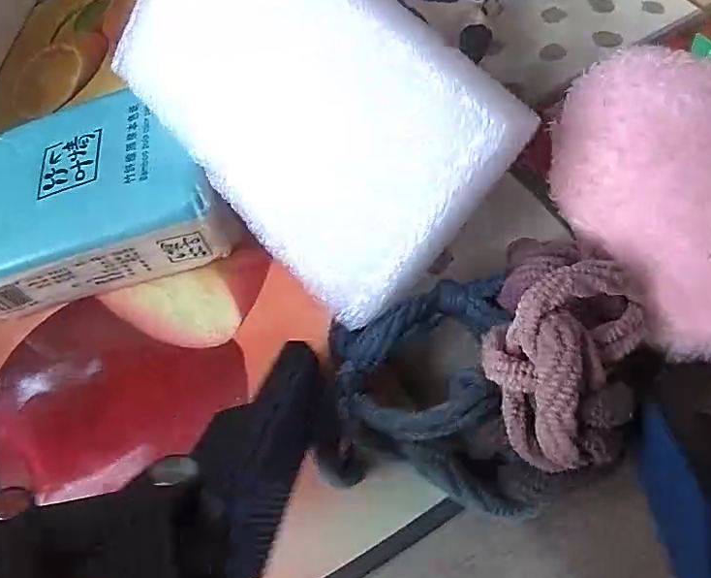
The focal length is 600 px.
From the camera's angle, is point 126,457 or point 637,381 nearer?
point 637,381

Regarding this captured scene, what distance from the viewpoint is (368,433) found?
114 mm

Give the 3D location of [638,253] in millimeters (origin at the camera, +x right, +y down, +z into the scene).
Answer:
(51, -6, 99)

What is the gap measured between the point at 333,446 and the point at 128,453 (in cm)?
4.9

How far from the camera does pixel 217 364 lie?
134 millimetres

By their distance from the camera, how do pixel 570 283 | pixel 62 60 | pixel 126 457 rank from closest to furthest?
1. pixel 570 283
2. pixel 126 457
3. pixel 62 60

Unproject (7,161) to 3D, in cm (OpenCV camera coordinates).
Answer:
(-9.6, -3.0, 13.9)

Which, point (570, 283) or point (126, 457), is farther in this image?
point (126, 457)

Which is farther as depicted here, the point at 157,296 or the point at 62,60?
the point at 62,60

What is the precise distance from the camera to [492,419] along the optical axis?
0.337 feet

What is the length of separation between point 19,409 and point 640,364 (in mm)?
145

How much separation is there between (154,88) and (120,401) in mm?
71

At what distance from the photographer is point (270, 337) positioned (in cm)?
13.5

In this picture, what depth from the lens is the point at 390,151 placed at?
0.097 meters

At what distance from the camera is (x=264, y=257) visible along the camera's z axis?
0.480 ft

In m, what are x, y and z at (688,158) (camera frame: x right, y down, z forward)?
(0.058, -0.022, 0.092)

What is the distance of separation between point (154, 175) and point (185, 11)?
1.43 inches

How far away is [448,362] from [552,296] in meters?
0.039

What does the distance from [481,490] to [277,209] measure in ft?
0.209

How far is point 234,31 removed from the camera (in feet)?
0.350

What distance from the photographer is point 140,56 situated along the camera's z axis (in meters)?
0.119

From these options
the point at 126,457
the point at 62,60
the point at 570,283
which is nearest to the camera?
the point at 570,283

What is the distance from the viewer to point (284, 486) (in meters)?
0.098
